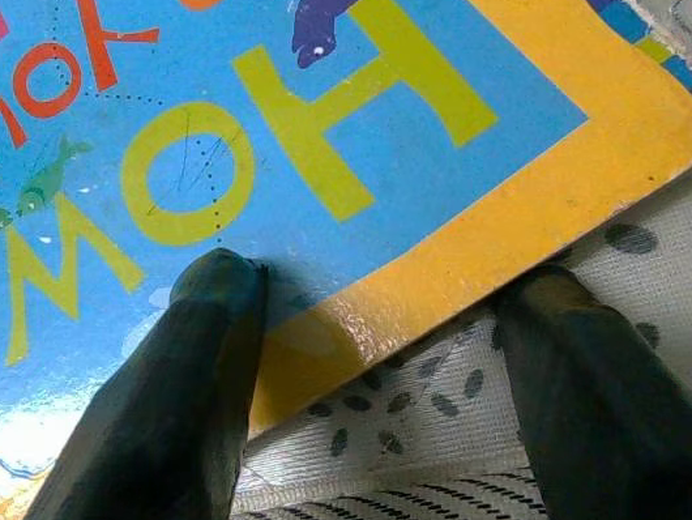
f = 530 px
<question>Find the depth of the spot at pixel 314,145.</question>
<answer>10.7 centimeters</answer>
<question>Find the depth of the spot at pixel 97,167.</question>
<answer>11.5 centimeters</answer>
<question>Find the depth of the spot at pixel 652,241.</question>
<answer>8.7 centimeters</answer>
<question>Find the depth of the spot at pixel 142,194.</question>
<answer>11.2 centimeters</answer>
